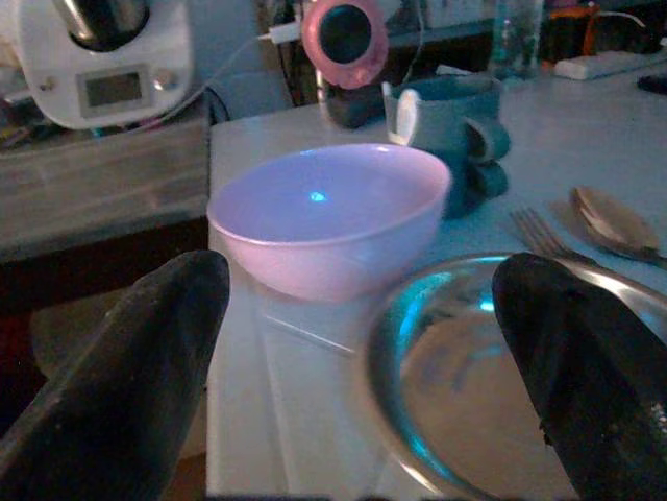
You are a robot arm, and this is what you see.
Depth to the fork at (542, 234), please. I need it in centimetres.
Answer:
28.9 cm or so.
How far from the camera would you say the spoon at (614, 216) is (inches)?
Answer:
Estimated at 10.8 in.
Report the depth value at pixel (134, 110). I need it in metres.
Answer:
That's 0.696 m.
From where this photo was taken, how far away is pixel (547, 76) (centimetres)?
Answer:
64.8 cm from the camera.
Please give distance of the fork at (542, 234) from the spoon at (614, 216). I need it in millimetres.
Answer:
It's about 44 mm.
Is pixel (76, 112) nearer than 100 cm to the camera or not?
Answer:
yes
